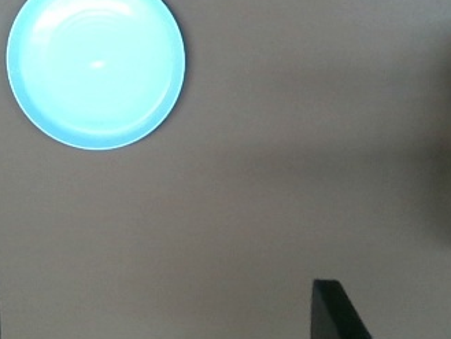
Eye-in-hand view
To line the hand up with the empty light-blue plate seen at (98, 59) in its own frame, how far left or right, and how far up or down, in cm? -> left: 8.6, up: 7.9
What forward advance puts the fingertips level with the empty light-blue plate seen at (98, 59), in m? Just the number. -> 0.410
